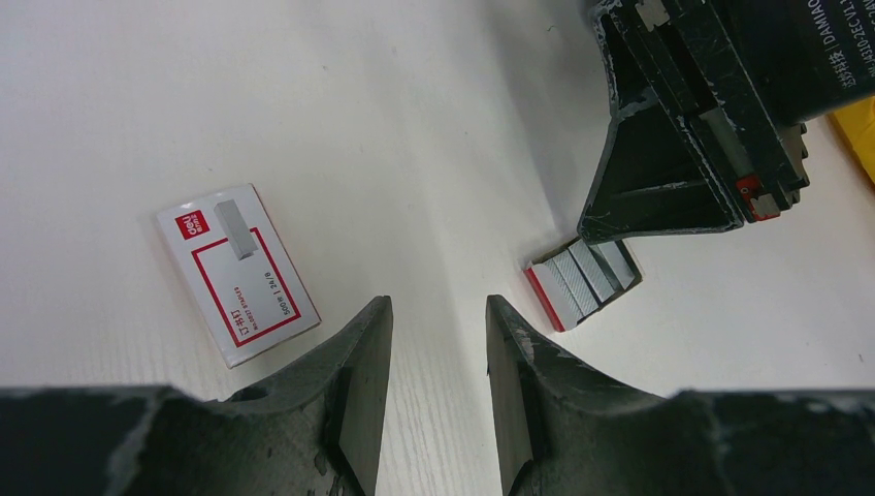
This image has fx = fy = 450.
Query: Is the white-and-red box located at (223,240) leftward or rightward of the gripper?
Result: left
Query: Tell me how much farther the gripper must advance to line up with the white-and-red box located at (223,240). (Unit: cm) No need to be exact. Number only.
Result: 4
